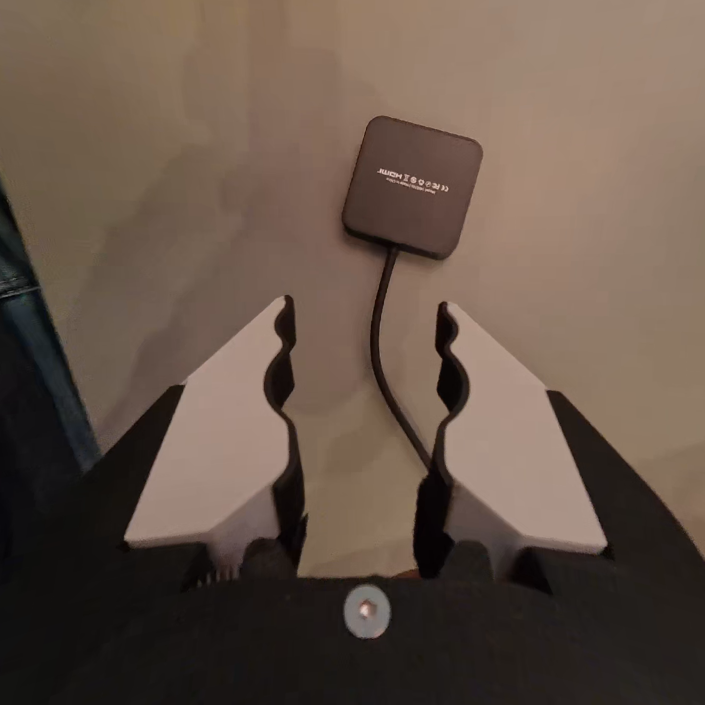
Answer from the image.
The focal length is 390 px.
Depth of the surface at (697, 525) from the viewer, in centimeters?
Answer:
20.0
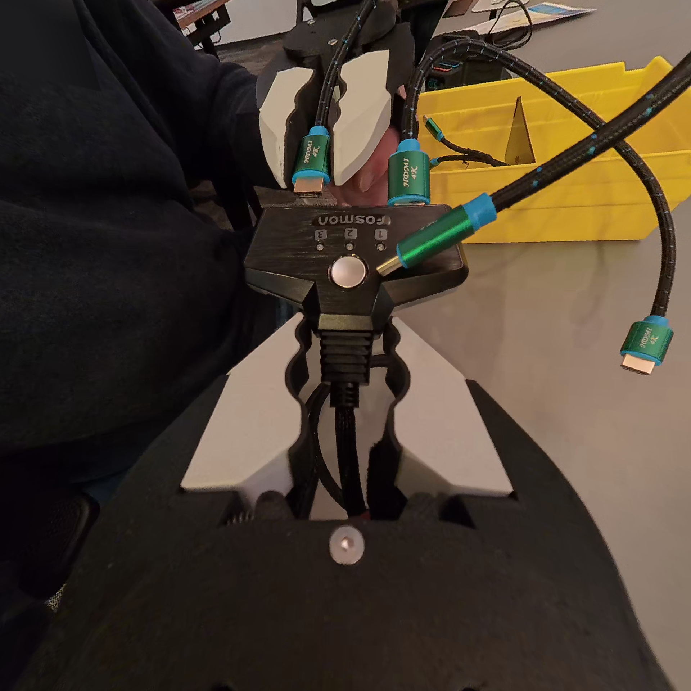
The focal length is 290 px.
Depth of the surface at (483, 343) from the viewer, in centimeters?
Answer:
30.1
